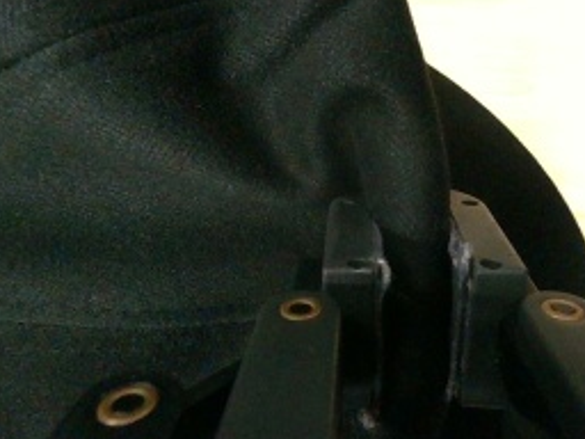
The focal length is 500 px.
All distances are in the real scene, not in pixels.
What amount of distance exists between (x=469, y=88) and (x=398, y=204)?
9.18 inches

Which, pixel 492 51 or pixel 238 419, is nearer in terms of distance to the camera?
pixel 238 419

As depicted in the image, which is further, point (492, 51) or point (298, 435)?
point (492, 51)

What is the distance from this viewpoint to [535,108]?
0.277 m

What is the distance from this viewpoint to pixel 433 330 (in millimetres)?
92

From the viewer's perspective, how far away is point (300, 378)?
0.204 feet

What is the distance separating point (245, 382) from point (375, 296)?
2.8cm

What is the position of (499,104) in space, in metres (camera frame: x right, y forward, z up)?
(0.125, 0.286, 0.070)

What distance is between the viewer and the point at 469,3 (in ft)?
0.989

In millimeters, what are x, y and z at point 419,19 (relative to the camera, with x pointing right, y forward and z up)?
(83, 314, 131)

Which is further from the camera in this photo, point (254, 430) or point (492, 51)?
point (492, 51)

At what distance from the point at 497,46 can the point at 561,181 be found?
9.2cm

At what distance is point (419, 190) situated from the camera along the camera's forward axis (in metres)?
0.093

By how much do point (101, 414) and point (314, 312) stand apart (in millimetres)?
31

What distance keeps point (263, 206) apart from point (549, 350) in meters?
0.098

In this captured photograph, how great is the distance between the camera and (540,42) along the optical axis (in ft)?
0.918

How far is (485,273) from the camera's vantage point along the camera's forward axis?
7.6 cm

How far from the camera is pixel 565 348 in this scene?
0.062 metres

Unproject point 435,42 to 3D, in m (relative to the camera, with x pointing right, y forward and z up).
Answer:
(0.092, 0.308, 0.114)

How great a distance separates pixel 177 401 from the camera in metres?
0.063

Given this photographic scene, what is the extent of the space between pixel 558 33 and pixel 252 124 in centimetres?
22.5
